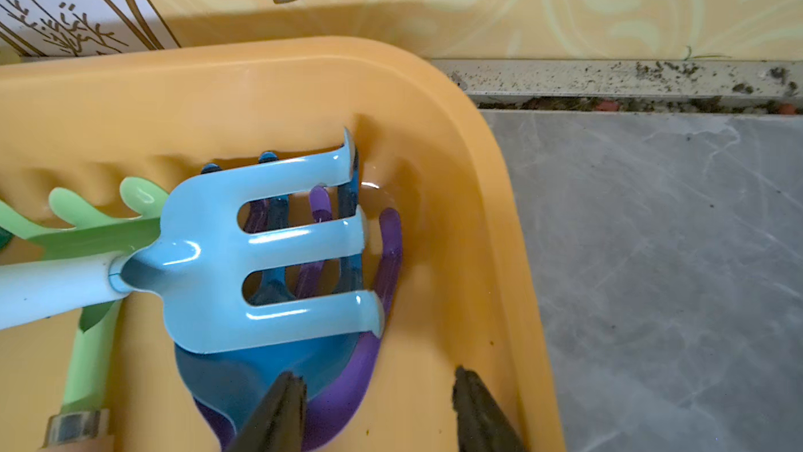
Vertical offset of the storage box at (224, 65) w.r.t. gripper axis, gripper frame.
up: 6.1 cm
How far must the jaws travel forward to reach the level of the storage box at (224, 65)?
6.2 cm
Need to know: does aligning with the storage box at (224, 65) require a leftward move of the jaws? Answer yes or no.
yes
